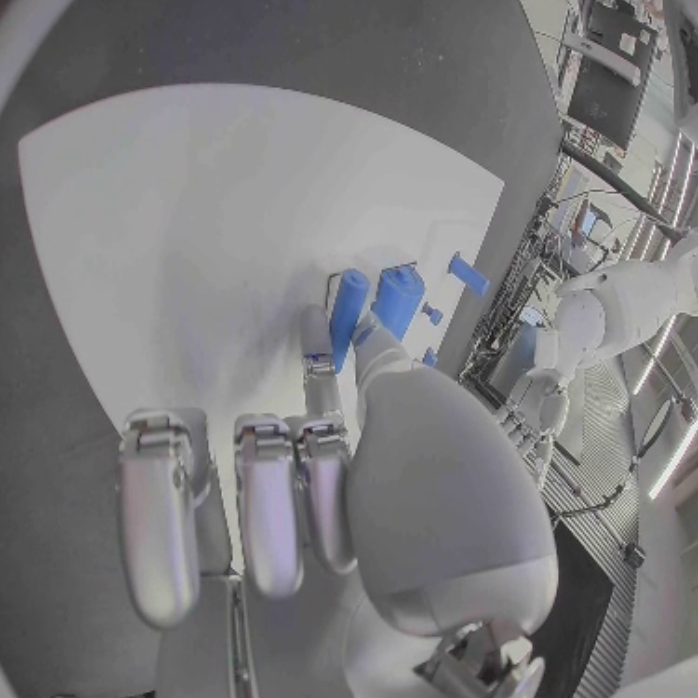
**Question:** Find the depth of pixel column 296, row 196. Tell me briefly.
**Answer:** Looking through the camera, pixel column 296, row 196 is about 10.6 cm away.

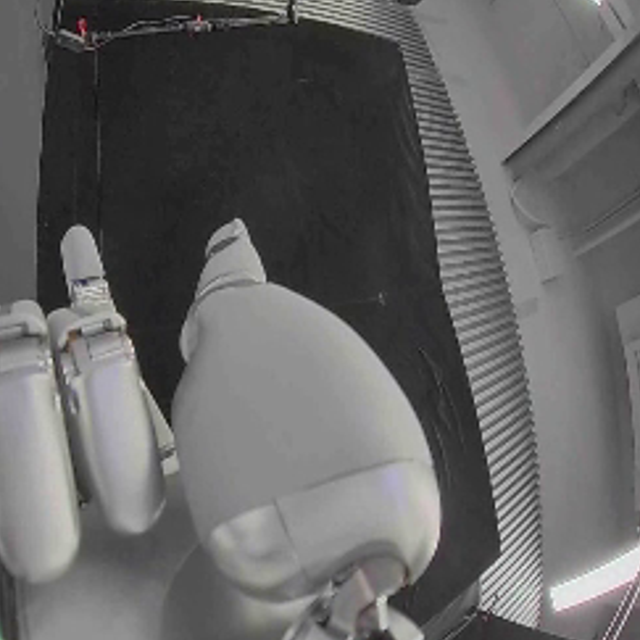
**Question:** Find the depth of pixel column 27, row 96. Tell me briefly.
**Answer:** Looking through the camera, pixel column 27, row 96 is about 37.6 cm away.

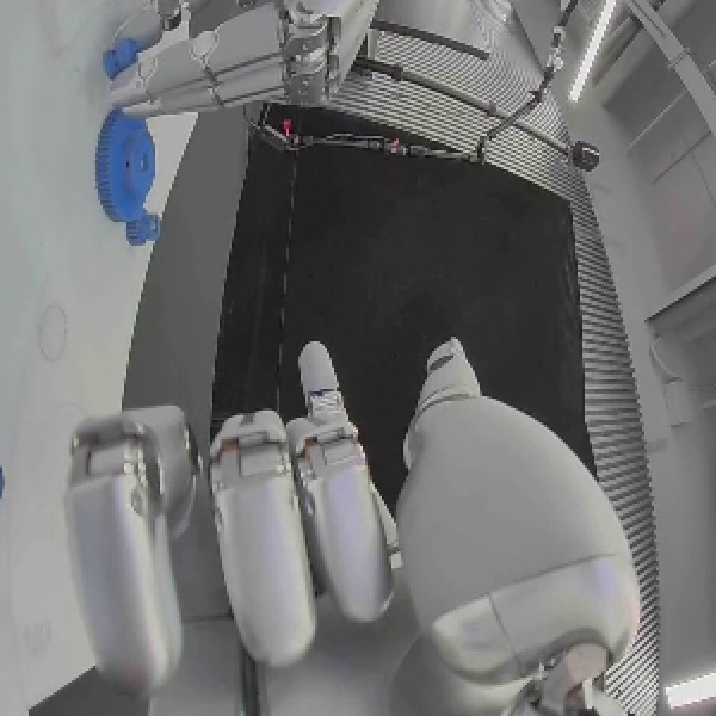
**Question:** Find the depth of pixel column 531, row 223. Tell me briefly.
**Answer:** Looking through the camera, pixel column 531, row 223 is about 117.9 cm away.

